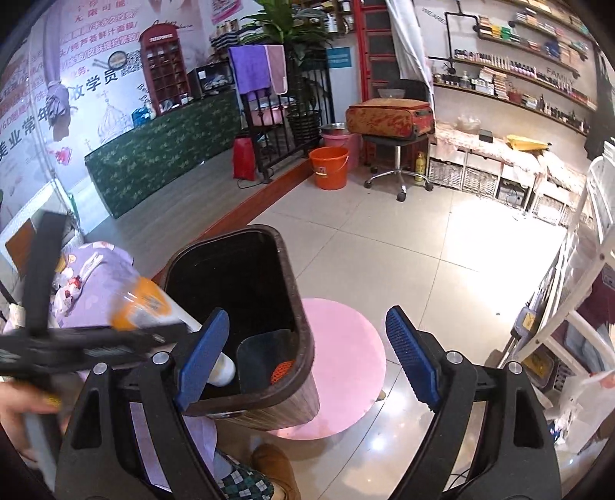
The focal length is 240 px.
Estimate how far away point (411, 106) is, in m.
1.071
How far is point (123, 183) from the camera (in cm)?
171.4
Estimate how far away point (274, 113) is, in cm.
145.8
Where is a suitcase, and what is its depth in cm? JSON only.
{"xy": [396, 119], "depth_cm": 114.1}
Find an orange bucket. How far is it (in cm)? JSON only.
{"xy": [329, 162], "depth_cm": 152.5}
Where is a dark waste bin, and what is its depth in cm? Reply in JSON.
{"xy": [240, 271], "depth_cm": 43.9}
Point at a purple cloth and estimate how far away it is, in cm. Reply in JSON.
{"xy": [250, 65], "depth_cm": 109.0}
